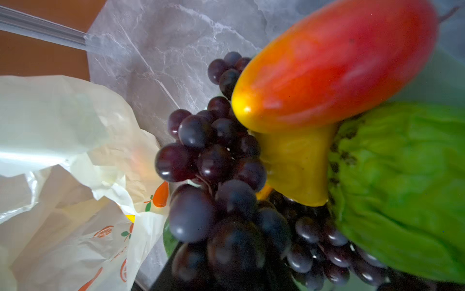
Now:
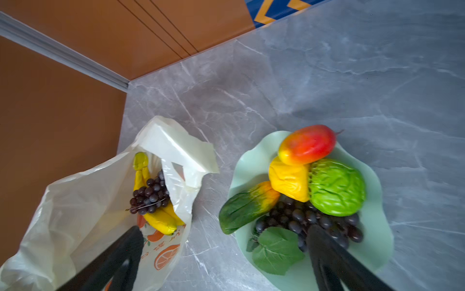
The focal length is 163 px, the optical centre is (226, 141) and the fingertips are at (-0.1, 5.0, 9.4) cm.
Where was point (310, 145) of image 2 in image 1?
[329, 69]
